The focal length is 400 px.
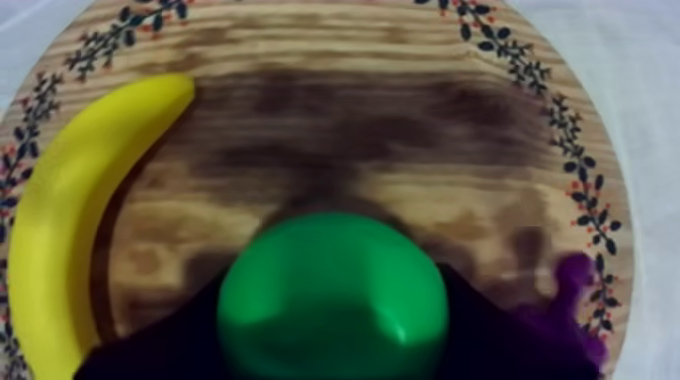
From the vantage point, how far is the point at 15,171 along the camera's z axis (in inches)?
4.79

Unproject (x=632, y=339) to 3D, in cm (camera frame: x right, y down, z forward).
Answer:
(15.2, 8.0, 16.2)

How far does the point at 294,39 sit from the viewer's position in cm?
14.3

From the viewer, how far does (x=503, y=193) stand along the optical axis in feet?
0.495

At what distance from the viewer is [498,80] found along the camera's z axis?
0.152 meters

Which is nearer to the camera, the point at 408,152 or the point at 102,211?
the point at 102,211

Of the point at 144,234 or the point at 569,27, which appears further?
the point at 569,27

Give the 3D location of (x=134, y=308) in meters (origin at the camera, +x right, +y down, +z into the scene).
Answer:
(-0.085, 0.046, 0.132)

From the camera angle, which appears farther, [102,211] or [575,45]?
[575,45]

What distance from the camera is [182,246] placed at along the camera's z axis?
0.136m

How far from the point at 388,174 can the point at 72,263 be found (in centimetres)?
11.8

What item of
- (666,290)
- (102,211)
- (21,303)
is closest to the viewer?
(21,303)

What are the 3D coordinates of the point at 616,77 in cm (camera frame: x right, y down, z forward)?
(14.0, -6.1, 16.7)

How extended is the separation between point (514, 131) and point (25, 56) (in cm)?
22.5

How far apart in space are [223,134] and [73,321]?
88 millimetres

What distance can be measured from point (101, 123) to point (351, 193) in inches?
3.66

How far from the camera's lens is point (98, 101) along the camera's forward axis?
0.113 meters

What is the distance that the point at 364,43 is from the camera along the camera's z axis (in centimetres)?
14.7

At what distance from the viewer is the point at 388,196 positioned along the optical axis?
5.79 inches

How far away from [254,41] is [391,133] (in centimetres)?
6.4

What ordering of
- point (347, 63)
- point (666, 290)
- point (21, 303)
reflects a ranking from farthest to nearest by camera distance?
point (666, 290) > point (347, 63) > point (21, 303)

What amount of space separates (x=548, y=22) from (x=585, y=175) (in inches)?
3.04

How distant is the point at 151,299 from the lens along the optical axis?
0.133 meters
